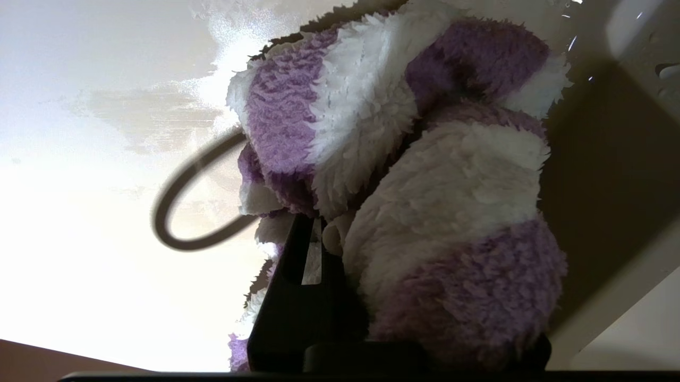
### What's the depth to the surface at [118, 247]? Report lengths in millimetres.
157 millimetres

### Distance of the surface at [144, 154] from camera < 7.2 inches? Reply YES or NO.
YES

